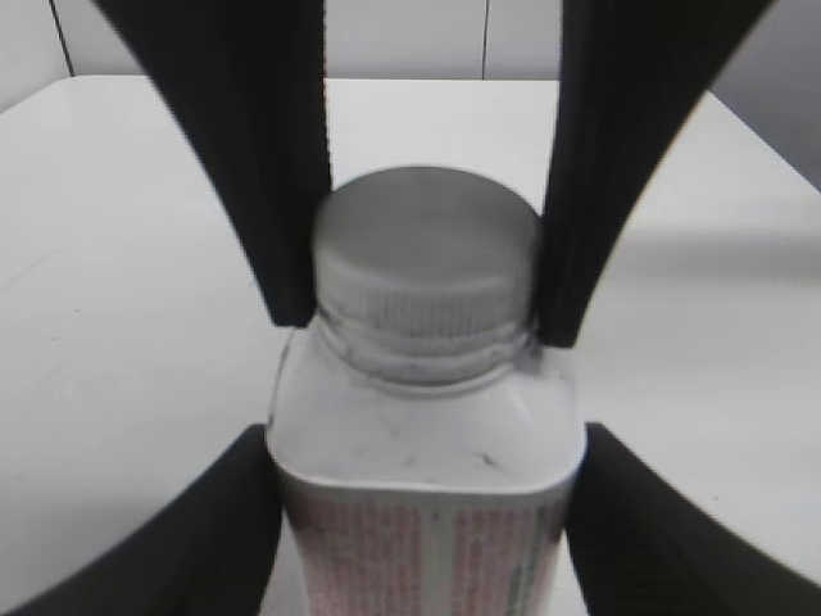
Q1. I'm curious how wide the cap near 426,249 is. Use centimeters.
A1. around 3.1 cm

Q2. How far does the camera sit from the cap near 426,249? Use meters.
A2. around 0.089 m

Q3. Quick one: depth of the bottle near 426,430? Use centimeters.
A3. around 9.6 cm

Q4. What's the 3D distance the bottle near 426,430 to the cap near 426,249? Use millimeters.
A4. around 28 mm

